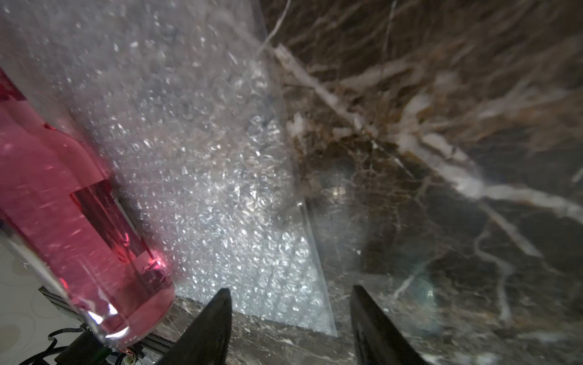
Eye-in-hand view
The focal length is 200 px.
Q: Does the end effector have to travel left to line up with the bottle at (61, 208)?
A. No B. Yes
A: B
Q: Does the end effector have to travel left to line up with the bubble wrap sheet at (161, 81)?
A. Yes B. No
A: A
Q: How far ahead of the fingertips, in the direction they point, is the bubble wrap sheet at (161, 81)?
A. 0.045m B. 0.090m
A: A
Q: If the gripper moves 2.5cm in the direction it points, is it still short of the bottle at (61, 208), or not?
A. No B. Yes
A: B
